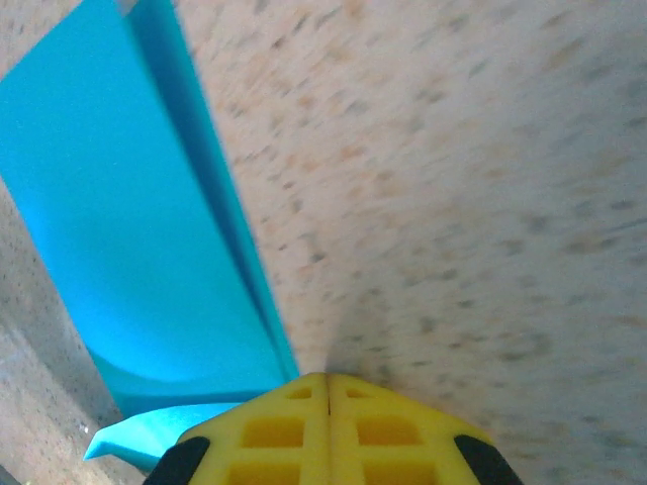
Guess how far the point at (290, 142) is from the lens.
=> ~8.0 cm
Taking depth into account, what's the distance between the point at (571, 465) and the point at (290, 142)?
=> ~7.7 cm
Where along the depth axis is the paper at (121, 232), counting from the camera?
=> ~12.2 cm
Do you think the point at (112, 407) or the point at (68, 421) is closer to the camera?
=> the point at (112, 407)
